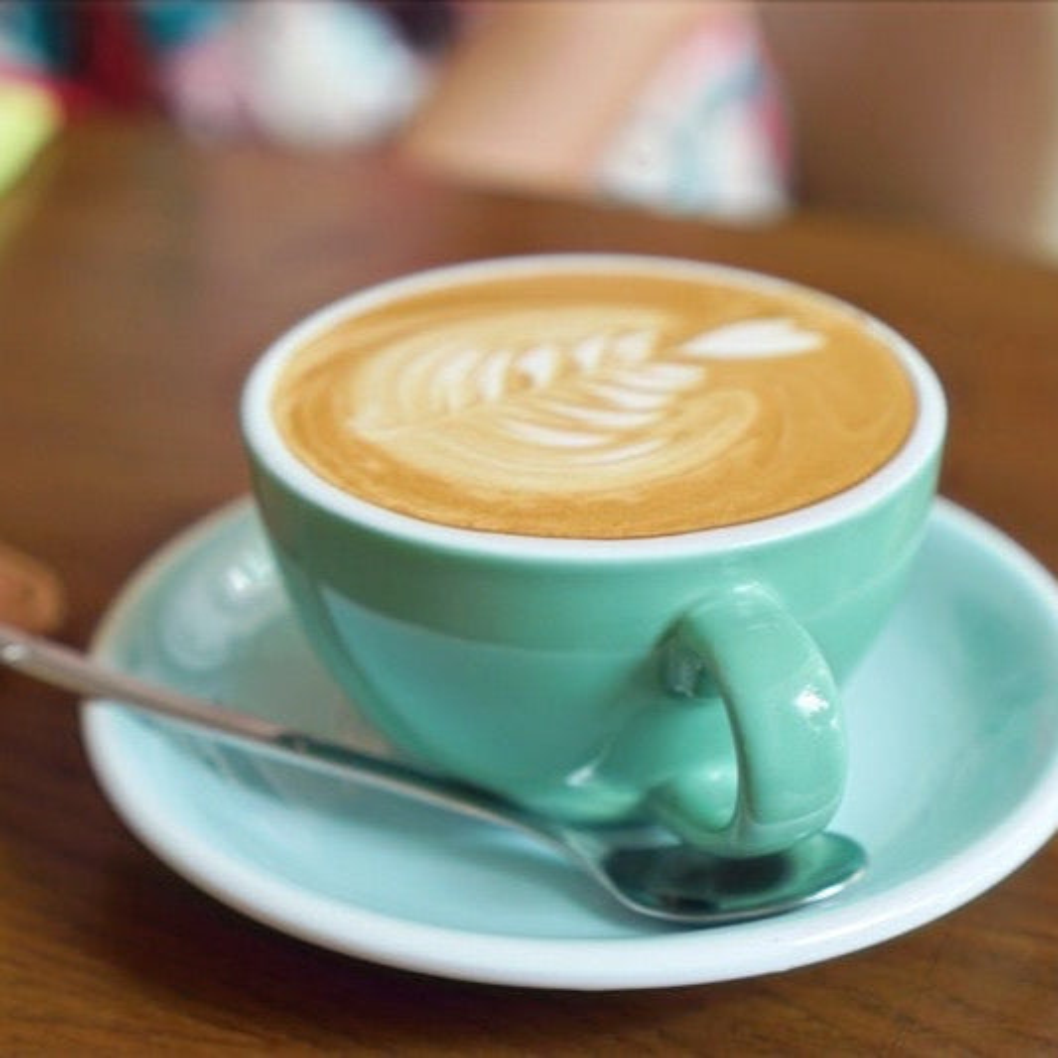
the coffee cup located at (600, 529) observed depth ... 0.359 meters.
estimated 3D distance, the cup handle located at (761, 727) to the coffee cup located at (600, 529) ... 0.037 meters.
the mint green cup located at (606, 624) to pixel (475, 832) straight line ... 0.051 meters.
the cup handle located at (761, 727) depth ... 0.343 meters.
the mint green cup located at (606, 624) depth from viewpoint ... 0.357 meters.
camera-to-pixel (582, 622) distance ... 0.356 meters.
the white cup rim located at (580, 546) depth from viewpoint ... 0.352 meters.
